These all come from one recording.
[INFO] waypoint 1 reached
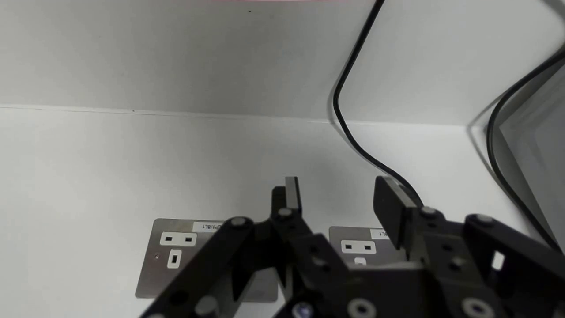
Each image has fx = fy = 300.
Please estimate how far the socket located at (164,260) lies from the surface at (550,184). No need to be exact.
approx. 444 mm
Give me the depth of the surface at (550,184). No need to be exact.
approx. 347 mm
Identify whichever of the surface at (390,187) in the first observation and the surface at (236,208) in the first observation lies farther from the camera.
the surface at (236,208) in the first observation
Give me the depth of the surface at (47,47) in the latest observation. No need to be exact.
approx. 353 mm
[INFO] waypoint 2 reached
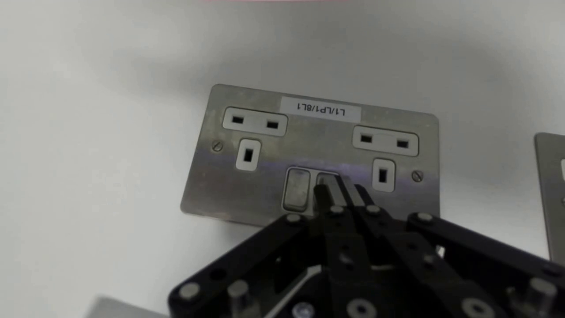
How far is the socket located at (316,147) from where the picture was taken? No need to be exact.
approx. 183 mm
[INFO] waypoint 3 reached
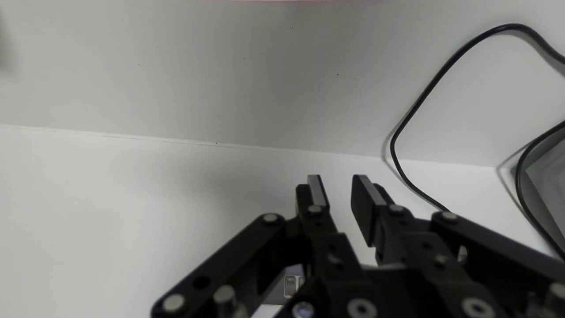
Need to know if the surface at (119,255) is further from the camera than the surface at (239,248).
yes
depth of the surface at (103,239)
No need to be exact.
approx. 408 mm
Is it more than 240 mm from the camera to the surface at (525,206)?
yes
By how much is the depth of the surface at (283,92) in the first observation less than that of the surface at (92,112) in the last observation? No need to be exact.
73 mm
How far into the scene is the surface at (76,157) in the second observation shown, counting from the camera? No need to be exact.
approx. 183 mm
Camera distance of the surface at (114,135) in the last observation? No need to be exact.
approx. 516 mm
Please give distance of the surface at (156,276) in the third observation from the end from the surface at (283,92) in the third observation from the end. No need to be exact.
approx. 265 mm
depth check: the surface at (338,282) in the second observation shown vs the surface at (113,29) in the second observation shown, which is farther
the surface at (113,29) in the second observation shown
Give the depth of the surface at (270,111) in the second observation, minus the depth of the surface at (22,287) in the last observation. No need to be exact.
-172 mm
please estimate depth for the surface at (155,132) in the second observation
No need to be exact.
approx. 189 mm
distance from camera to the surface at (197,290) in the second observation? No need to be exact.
approx. 83 mm
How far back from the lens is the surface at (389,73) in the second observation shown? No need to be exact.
approx. 203 mm
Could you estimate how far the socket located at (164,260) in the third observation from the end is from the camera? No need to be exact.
approx. 328 mm
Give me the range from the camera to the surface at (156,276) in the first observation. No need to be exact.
approx. 319 mm
